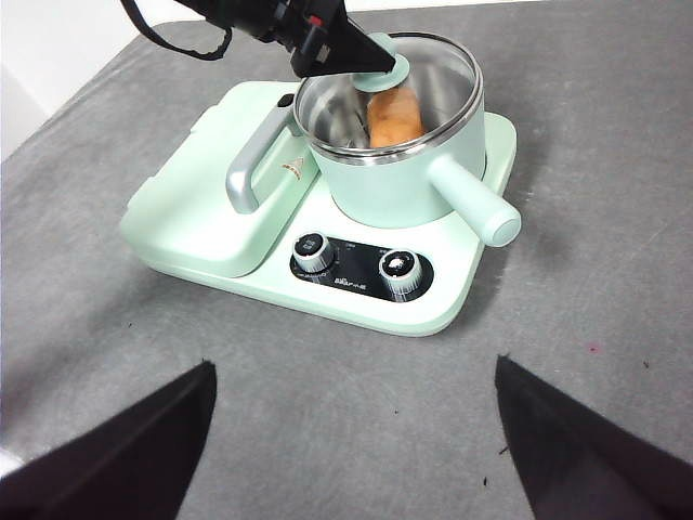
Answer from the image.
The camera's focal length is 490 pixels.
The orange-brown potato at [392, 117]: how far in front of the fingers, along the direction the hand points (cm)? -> 31.6 centimeters
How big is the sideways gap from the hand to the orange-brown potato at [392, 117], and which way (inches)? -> right 1.2 inches
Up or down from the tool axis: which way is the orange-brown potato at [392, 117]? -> up
